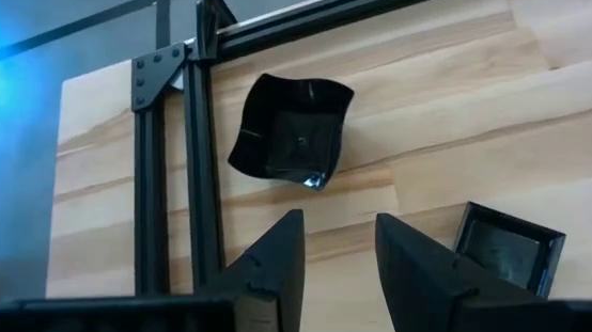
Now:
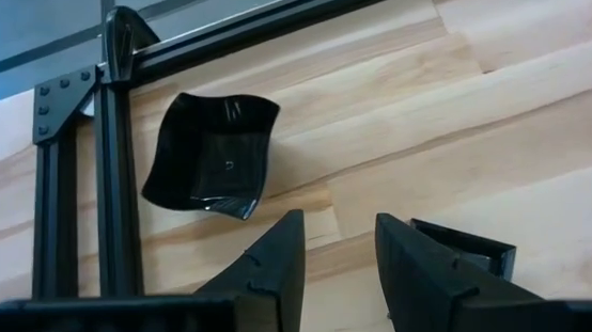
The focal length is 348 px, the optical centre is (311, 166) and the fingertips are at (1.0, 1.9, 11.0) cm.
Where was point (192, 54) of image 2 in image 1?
[269, 37]
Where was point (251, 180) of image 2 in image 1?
[322, 156]
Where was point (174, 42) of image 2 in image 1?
[253, 25]
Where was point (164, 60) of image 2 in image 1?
[244, 41]
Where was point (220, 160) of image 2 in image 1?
[294, 136]
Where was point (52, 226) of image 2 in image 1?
[150, 185]
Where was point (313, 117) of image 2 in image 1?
[382, 102]
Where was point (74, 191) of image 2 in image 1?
[163, 154]
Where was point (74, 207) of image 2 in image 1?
[163, 168]
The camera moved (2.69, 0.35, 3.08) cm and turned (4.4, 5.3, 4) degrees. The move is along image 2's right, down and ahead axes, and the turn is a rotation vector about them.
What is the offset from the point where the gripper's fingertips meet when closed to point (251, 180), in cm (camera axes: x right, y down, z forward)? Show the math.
In image 1: (322, 156)
Lens distortion: small
Without the rotation = (322, 156) rotated by (-4.4, -5.3, -4) degrees = (290, 183)
Shift in x = 290 - 251 = 39 px
Pixels from centre = 290 - 311 = -21 px
Depth = (focal length × move right - pixels from centre × move ahead) / shift = (348 × 2.69 - (-21) × 3.08) / 39 = (936.12 - (-64.68)) / 39 = 1000.8 / 39 = 25.7 cm
Right of the camera = (x - centre x) × depth / focal length = (251 - 311) × 25.7 / 348 = -4.4 cm
Down from the camera = (y - centre y) × depth / focal length = (180 - 166) × 25.7 / 348 = 1.0 cm
Offset = (right, down, depth) - fingertips = (-4.4, 1.0, 25.7) - (1.0, 1.9, 11.0) = (-5.4, -0.9, 14.7) cm
Between the fingers? no
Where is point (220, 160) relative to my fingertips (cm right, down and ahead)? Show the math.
In image 1: (294, 136)
Lens distortion: small
Without the rotation = (294, 136) rotated by (-4.4, -5.3, -4) degrees = (260, 165)
Shift in x = 260 - 220 = 40 px
Pixels from centre = 260 - 311 = -51 px
Depth = (focal length × move right - pixels from centre × move ahead) / shift = (348 × 2.69 - (-51) × 3.08) / 40 = (936.12 - (-157.08)) / 40 = 1093.2 / 40 = 27.3 cm
Right of the camera = (x - centre x) × depth / focal length = (220 - 311) × 27.3 / 348 = -7.1 cm
Down from the camera = (y - centre y) × depth / focal length = (160 - 166) × 27.3 / 348 = -0.5 cm
Offset = (right, down, depth) - fingertips = (-7.1, -0.5, 27.3) - (1.0, 1.9, 11.0) = (-8.1, -2.4, 16.3) cm
Between the fingers? no
